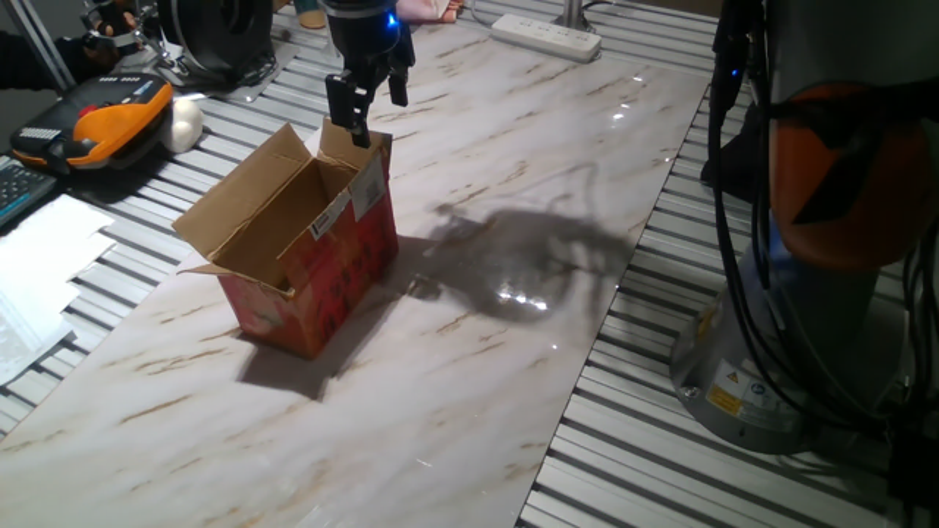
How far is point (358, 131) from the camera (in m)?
0.78
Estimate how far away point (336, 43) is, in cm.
73.0
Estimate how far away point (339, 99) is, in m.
0.73
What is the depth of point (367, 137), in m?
0.79
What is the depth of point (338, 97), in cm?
73.7
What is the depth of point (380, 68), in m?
0.76
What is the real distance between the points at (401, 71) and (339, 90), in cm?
10.6
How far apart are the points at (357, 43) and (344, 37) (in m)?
0.02
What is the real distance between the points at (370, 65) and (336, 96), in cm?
5.3
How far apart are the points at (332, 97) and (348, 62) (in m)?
0.04
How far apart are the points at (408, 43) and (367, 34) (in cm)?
11.0
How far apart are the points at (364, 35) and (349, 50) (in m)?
0.03
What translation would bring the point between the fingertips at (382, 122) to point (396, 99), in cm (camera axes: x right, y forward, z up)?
1.6, 2.1, 3.4
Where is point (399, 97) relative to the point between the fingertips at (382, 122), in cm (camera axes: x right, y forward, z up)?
2.0, 1.7, 3.5
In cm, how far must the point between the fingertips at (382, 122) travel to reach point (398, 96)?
4.4
